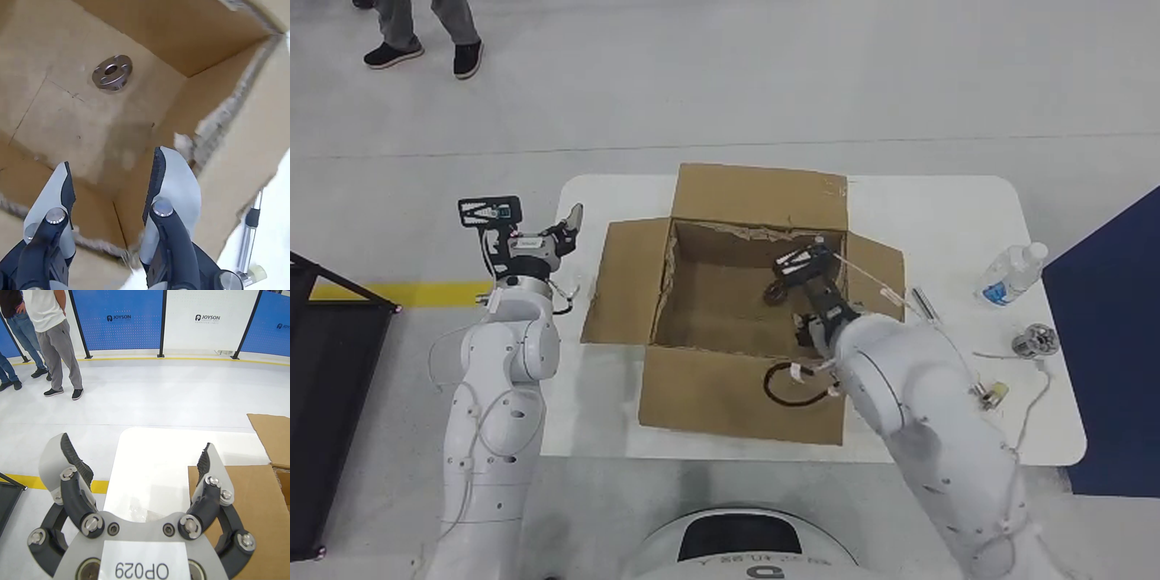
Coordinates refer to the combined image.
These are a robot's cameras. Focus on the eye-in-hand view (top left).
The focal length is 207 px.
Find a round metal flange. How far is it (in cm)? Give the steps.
Location: (113, 73)
Edge pixels: (95, 85), (132, 62)
Size in the image = sqrt((132 - 95)^2 + (85 - 62)^2) = 44 px
Real size ≈ 6.2 cm
Depth = focal length * real size / size in the image = 207 * 6.2 / 44 = 29.2 cm
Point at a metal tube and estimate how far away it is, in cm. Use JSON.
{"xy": [250, 233], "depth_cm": 36.9}
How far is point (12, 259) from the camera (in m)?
0.08
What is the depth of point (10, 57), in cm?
27.2
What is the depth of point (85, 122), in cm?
29.7
